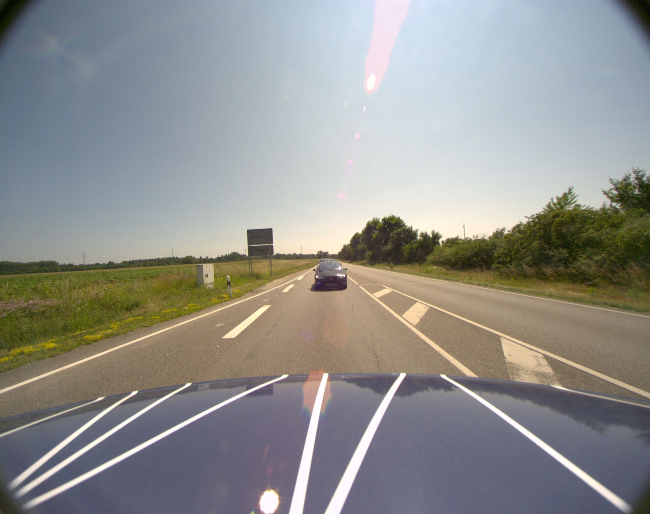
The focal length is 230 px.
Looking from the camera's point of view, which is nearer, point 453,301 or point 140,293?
point 453,301

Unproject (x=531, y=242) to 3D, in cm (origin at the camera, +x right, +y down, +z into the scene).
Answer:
(1219, -101, 1357)

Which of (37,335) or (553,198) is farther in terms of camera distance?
(553,198)

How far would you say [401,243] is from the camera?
3861 cm

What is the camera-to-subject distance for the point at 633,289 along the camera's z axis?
892cm

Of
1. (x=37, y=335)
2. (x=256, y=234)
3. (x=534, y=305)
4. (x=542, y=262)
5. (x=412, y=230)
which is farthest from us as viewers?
(x=412, y=230)

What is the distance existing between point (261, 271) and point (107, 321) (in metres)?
15.0

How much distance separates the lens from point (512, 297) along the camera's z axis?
8.81 meters

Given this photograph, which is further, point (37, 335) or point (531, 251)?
point (531, 251)

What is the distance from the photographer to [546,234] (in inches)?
554

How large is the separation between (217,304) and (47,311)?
191 inches

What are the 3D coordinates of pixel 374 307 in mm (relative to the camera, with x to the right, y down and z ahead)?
(1569, 1575, 7450)

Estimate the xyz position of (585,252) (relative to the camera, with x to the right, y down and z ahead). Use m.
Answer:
(13.16, -0.37, 11.60)

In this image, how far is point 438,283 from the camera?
13.6 m

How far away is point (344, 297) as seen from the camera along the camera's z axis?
9803mm

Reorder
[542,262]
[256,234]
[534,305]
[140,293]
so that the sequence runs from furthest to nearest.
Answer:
[256,234] > [542,262] > [140,293] > [534,305]

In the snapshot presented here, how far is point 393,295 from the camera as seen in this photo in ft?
31.6

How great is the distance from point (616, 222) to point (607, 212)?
0.95m

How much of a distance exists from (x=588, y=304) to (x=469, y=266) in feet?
46.4

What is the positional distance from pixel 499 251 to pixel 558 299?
10838 millimetres

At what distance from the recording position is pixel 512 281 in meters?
11.9

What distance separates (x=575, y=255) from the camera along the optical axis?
39.0 ft

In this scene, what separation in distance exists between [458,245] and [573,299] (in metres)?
14.7
